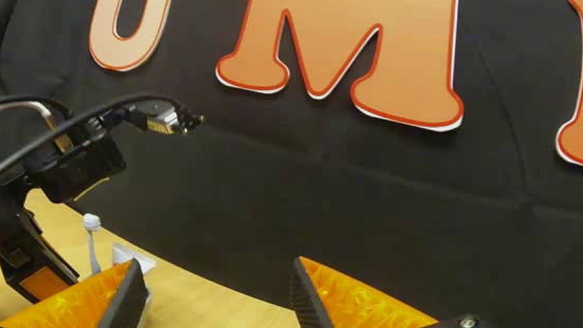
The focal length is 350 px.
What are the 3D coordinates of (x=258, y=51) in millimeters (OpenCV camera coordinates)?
(-44, -185, 465)

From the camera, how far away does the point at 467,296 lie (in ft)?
1.278

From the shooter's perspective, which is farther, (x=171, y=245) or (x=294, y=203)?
(x=171, y=245)

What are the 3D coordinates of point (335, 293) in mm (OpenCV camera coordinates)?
(19, 58, 124)

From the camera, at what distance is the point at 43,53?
0.642m

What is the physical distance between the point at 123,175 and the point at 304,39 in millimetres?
428

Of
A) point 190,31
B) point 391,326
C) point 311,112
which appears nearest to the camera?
point 391,326

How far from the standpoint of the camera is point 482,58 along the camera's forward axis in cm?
35.9

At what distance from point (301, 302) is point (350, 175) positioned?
0.317 m

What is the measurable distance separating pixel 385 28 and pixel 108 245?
0.624 meters

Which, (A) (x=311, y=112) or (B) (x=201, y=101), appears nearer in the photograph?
(A) (x=311, y=112)

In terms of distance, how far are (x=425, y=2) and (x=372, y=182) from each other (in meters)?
0.276

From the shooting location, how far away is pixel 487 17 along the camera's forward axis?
348 millimetres

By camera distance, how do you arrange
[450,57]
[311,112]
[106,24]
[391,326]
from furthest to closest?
[106,24] > [311,112] > [450,57] > [391,326]

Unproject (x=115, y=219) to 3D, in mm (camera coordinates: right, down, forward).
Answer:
(-337, 135, 590)

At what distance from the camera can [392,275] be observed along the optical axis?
0.426m

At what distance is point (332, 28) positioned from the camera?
42.1cm

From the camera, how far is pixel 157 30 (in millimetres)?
528

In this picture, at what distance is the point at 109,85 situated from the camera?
582 millimetres

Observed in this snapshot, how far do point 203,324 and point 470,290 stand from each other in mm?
369

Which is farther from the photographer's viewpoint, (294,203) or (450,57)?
(294,203)

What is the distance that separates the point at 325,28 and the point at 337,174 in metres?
0.223

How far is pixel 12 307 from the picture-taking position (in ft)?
0.914
